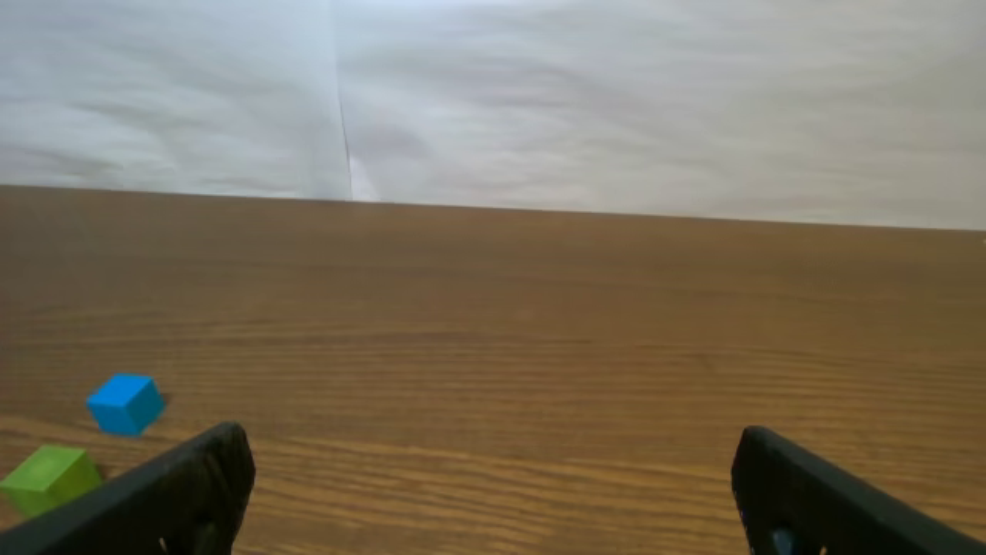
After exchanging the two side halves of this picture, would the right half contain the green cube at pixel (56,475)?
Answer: Yes.
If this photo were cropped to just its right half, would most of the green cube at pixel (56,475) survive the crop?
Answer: No.
